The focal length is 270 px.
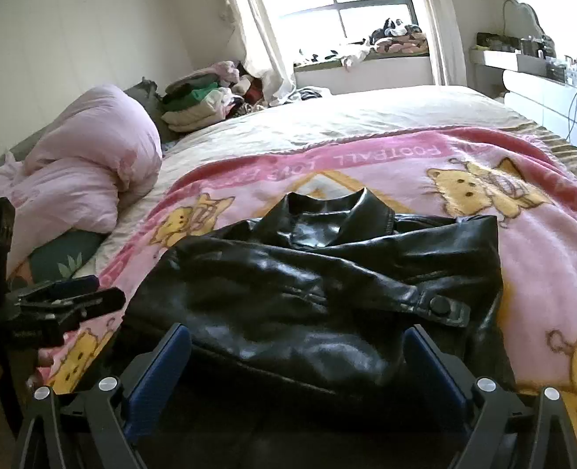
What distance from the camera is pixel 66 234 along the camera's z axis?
1.865ft

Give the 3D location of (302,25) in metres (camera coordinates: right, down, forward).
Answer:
(0.135, -2.403, 2.399)

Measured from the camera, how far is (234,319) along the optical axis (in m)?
0.251

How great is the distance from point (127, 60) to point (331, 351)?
2.685 metres

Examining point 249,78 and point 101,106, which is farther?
point 249,78

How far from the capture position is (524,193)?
292 millimetres

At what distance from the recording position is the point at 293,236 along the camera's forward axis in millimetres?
355

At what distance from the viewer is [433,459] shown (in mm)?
112

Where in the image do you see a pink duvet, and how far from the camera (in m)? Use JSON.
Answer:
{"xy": [80, 176], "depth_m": 0.599}

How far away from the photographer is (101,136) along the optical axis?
644 millimetres

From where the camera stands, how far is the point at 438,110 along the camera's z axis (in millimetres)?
772

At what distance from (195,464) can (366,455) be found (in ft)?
0.440

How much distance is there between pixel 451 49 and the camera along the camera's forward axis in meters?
1.700

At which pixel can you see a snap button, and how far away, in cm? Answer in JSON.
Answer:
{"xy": [439, 304], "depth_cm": 16.8}

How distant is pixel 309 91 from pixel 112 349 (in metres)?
2.541

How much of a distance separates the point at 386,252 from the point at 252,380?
17.1 centimetres

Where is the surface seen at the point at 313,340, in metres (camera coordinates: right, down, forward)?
(0.020, 0.085, 0.205)

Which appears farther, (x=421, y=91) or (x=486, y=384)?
(x=421, y=91)

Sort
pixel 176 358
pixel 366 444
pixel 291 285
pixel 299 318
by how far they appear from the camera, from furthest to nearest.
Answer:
1. pixel 291 285
2. pixel 299 318
3. pixel 366 444
4. pixel 176 358
